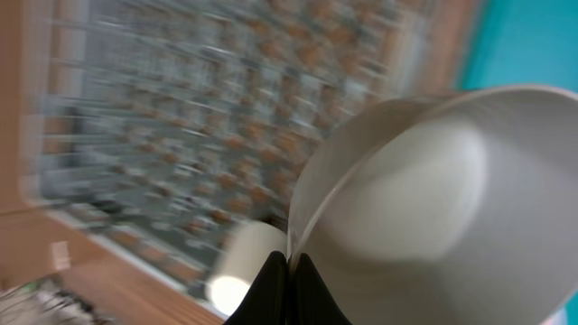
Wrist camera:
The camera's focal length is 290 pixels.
1. Which has the larger depth value, the point at x=15, y=214 or the point at x=351, y=87? Answer in a sentence.
Between the point at x=15, y=214 and the point at x=351, y=87, the one lying at greater depth is the point at x=15, y=214.
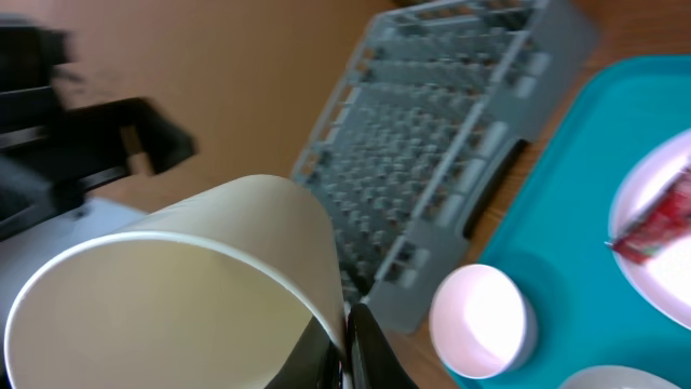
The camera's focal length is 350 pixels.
2. Which has the larger depth value, the point at x=273, y=223 or the point at x=320, y=340? Answer in a sentence.
Between the point at x=273, y=223 and the point at x=320, y=340, the one lying at greater depth is the point at x=273, y=223.
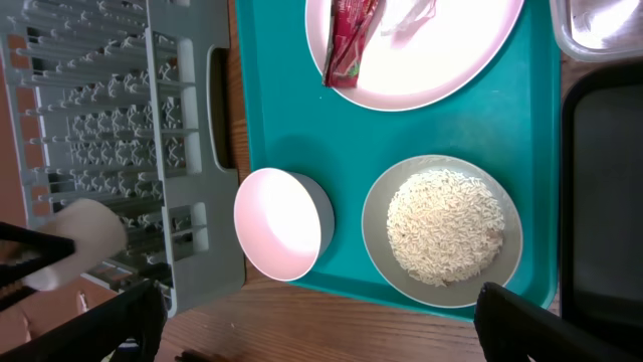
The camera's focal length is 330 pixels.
3. Which has the larger depth value, the point at x=310, y=305 or the point at x=121, y=330? Answer in a sentence.
Between the point at x=310, y=305 and the point at x=121, y=330, the one lying at greater depth is the point at x=310, y=305.
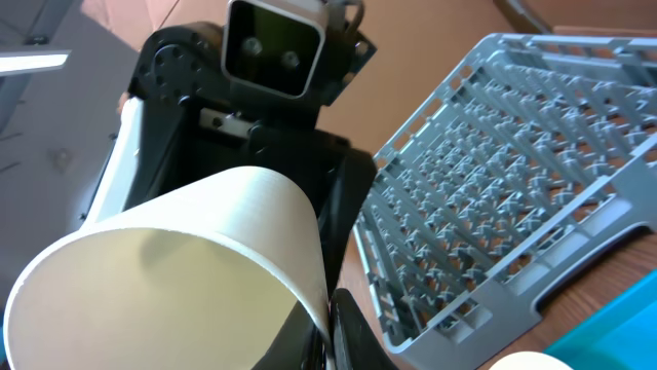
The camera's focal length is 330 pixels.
4. Which has the larger depth value, the point at x=638, y=248 or the point at x=337, y=299? Answer in a sentence.
Between the point at x=638, y=248 and the point at x=337, y=299, the one lying at greater depth is the point at x=638, y=248.
